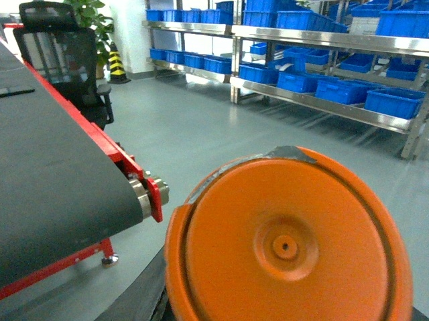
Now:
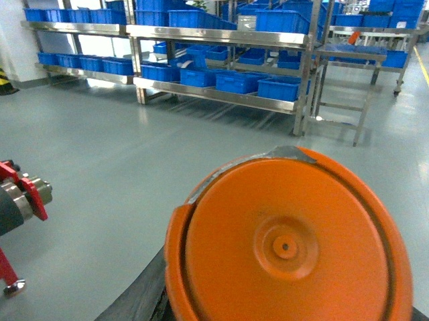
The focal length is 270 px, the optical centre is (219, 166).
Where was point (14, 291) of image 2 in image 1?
[109, 263]
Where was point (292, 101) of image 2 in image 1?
[408, 118]
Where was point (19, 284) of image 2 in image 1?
[114, 258]
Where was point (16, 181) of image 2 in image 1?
[140, 178]
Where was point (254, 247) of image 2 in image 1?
moved
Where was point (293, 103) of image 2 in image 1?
[408, 122]
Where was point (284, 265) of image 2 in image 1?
moved
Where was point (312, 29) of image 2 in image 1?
out of view
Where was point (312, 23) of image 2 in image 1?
out of view
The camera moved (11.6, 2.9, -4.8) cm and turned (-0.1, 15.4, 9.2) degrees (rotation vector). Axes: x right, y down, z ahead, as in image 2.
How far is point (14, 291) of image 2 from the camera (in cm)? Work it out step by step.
Match in image 1: (109, 263)
Lens distortion: small
Corrected for the turn = (109, 263) rotated by (0.1, -15.4, -9.2) degrees = (33, 303)
Shift in x = 33 − 14 = 19 px
Pixels from centre = 33 − 219 = -186 px
Depth = (focal length × move right − pixels from centre × move ahead) ÷ shift = (270 × 11.6 − (-186) × (-4.8)) ÷ 19 = (3132 − 892.8) ÷ 19 = 2239.2 ÷ 19 = 117.9 cm
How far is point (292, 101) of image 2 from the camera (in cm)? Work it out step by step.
Match in image 1: (408, 118)
Lens distortion: small
Corrected for the turn = (408, 118) rotated by (0.1, -15.4, -9.2) degrees = (307, 103)
Shift in x = 307 − 292 = 15 px
Pixels from centre = 307 − 219 = 88 px
Depth = (focal length × move right − pixels from centre × move ahead) ÷ shift = (270 × 11.6 − 88 × (-4.8)) ÷ 15 = (3132 − (-422.4)) ÷ 15 = 3554.4 ÷ 15 = 237.0 cm
